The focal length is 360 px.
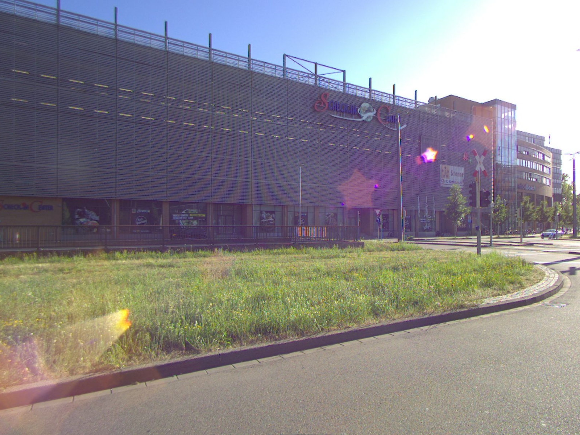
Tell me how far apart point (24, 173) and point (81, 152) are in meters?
5.43

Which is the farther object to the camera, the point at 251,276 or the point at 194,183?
the point at 194,183

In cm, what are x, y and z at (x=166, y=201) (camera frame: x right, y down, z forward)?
(-1482, -186, 4365)

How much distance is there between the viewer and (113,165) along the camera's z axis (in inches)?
1598

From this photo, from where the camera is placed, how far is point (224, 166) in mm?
46603

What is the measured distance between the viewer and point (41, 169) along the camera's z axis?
123 ft

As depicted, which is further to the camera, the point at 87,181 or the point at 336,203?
the point at 336,203

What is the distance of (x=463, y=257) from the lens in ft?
47.5

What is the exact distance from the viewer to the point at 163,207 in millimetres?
43469

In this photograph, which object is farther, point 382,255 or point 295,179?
point 295,179

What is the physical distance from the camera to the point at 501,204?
60.9 m

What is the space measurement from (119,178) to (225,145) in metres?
13.1

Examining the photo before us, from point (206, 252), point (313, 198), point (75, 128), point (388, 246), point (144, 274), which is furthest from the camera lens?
point (313, 198)

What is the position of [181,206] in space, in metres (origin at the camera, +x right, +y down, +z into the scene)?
(-13.30, -1.24, 44.40)

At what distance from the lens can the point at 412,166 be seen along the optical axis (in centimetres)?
6328

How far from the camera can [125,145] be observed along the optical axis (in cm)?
4129

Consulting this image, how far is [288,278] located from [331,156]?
47.8m

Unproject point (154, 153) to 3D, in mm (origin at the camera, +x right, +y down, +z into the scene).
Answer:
(-15809, -7170, 42581)

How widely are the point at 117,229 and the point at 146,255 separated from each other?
1113 inches

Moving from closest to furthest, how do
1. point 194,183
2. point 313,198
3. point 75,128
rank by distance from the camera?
1. point 75,128
2. point 194,183
3. point 313,198

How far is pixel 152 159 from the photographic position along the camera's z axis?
42448 mm

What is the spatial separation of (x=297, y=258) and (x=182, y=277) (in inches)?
254

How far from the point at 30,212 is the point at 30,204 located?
0.84 meters
